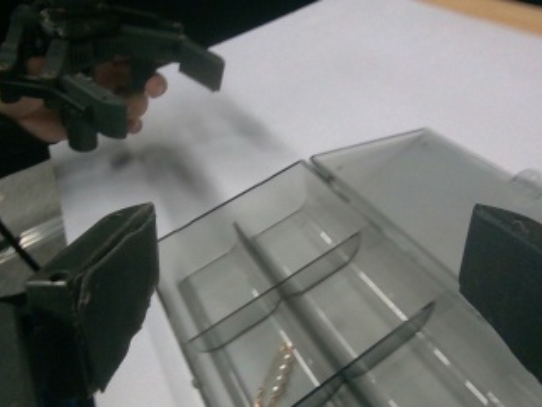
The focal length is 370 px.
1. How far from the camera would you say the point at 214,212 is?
23.4 cm.
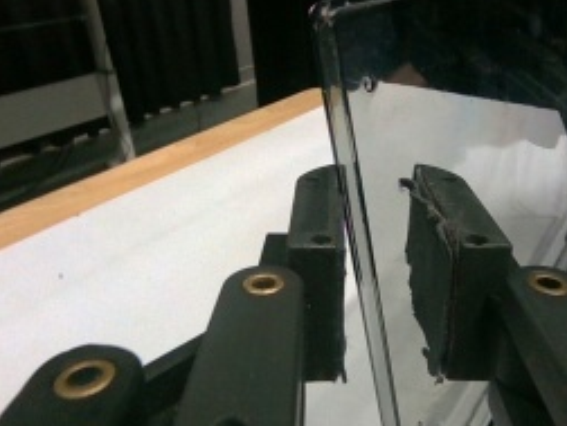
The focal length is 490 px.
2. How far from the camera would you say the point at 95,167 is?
198.4 cm.
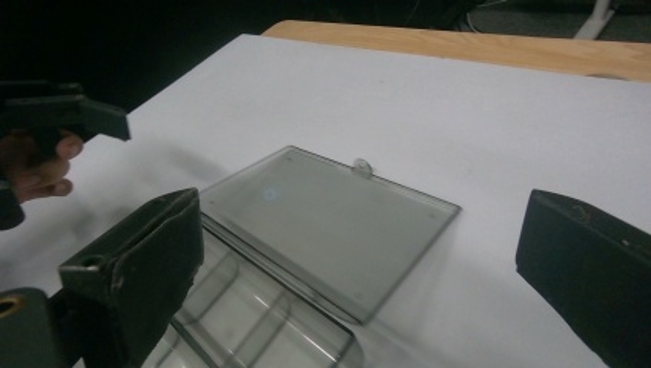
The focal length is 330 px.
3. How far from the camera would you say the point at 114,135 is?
26.5 cm.
